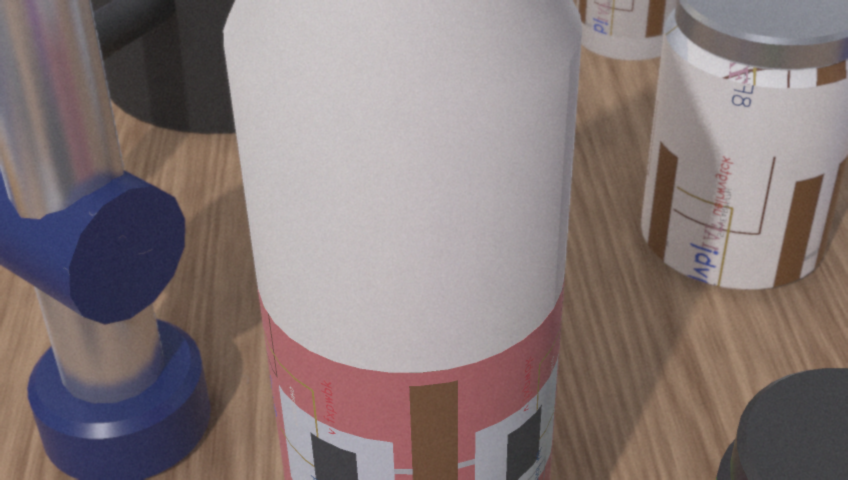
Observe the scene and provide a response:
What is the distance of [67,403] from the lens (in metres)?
0.466

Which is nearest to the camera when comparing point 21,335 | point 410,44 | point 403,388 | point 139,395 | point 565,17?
point 410,44

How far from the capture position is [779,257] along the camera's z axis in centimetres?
54.5

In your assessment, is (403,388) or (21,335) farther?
(21,335)

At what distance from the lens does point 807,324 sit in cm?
54.4

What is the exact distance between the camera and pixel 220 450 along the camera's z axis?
0.492 m

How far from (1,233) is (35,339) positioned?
0.138 metres

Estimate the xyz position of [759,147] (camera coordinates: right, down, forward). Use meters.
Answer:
(0.143, -0.039, 0.507)

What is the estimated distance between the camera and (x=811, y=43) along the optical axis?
1.572 feet

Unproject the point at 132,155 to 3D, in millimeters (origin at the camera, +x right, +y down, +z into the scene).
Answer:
(-163, -47, 662)

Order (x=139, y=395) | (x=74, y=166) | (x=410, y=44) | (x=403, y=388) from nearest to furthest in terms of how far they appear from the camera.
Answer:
(x=410, y=44), (x=403, y=388), (x=74, y=166), (x=139, y=395)

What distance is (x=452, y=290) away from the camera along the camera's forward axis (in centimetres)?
29.1

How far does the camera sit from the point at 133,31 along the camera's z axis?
23.07 inches

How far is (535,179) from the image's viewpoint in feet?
0.935

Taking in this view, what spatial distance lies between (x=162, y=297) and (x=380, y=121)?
334mm

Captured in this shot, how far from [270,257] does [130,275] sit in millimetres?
137

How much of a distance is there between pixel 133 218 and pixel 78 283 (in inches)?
1.16

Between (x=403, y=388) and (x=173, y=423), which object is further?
(x=173, y=423)

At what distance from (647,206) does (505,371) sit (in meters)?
0.277

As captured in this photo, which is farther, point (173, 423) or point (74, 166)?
point (173, 423)

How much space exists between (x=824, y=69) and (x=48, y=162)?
1.012 ft

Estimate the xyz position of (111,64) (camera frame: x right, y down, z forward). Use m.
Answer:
(-0.179, -0.100, 0.679)

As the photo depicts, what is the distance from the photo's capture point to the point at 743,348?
1.749 ft
